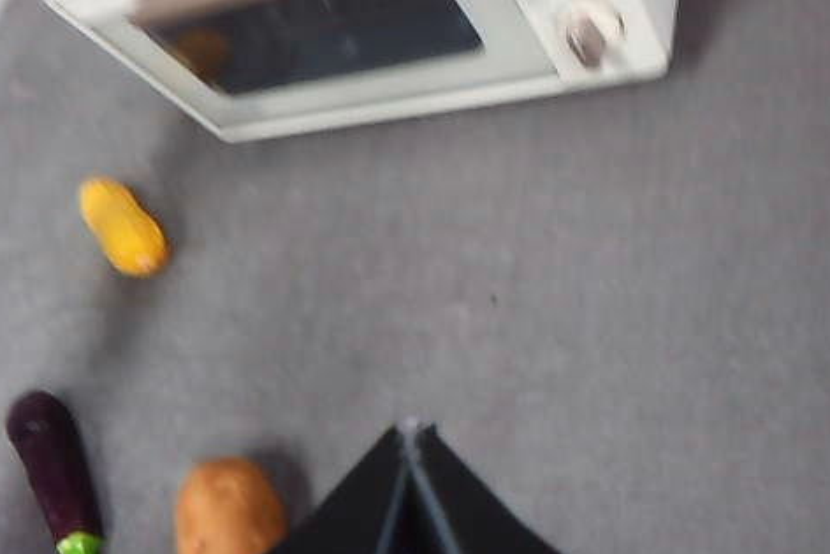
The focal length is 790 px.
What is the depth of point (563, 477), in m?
0.430
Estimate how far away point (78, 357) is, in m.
0.674
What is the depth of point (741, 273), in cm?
42.6
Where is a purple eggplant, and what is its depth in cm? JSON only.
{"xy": [41, 426], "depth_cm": 60.8}
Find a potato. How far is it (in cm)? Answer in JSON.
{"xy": [229, 509], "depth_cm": 46.7}
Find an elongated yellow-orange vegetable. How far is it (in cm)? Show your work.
Pixel: (131, 240)
Opposite edges: (99, 240), (143, 211)
Apparent size = √((143 - 99)² + (240 - 211)²) = 53 px
Physical size ≈ 4.4 cm
Distance = focal length × physical size / apparent size = 790 × 4.4 / 53 = 65.6 cm
